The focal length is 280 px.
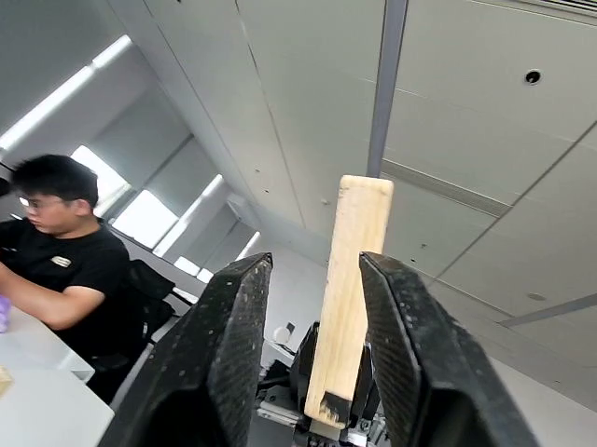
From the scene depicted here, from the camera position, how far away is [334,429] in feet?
0.52

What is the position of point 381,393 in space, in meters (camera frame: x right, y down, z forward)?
(0.019, 0.038, 0.072)

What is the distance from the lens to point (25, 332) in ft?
2.31

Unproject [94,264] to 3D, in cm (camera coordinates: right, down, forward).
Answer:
(-74.5, 7.9, 98.9)

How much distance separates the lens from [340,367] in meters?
0.14

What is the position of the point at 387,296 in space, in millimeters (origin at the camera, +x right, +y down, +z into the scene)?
(19, 13, 67)

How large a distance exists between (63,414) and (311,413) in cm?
63.5

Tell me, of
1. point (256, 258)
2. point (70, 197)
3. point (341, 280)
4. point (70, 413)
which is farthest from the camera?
point (70, 197)

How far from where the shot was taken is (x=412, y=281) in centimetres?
7.0

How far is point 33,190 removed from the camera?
0.88 metres

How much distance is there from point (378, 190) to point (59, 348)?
960mm

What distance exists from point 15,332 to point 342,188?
0.93 m

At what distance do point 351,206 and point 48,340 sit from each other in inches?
38.32

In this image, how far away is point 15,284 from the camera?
80.4 cm

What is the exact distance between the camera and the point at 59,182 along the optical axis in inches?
35.90

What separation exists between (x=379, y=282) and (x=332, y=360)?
0.262 ft

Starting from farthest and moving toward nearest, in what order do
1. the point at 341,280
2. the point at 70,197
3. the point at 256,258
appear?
the point at 70,197 > the point at 341,280 > the point at 256,258

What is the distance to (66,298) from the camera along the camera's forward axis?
2.871ft

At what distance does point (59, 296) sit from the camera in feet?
2.84

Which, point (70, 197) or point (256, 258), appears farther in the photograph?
point (70, 197)

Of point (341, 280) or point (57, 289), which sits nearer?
point (341, 280)

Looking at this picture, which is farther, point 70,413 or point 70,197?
point 70,197
